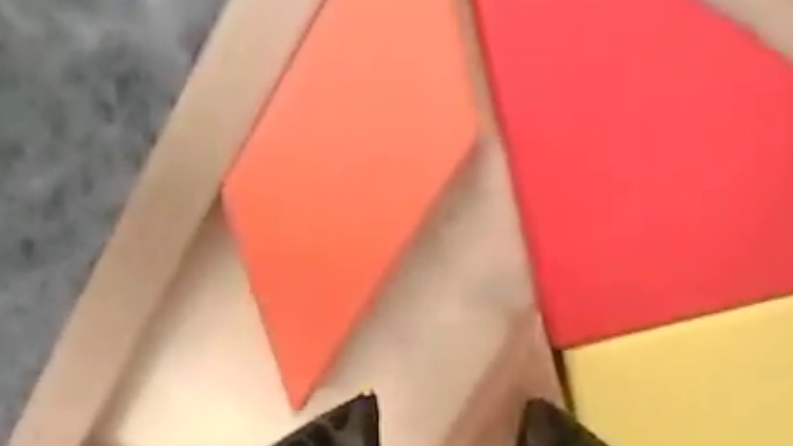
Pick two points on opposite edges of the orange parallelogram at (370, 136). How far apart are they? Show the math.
Actual span: about 2.5 cm
Edge pixels: (277, 85), (448, 179)
Apparent span = sqrt((448 - 277)^2 + (179 - 85)^2) = 195 px
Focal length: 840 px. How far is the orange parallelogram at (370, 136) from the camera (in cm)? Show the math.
Distance = focal length * actual span / apparent span = 840 * 2.5 / 195 = 10.8 cm
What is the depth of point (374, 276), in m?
0.117
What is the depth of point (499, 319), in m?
0.128
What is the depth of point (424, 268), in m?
0.125
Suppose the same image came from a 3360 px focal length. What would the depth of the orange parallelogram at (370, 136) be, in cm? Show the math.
Distance = focal length * actual span / apparent span = 3360 * 2.5 / 195 = 43.1 cm
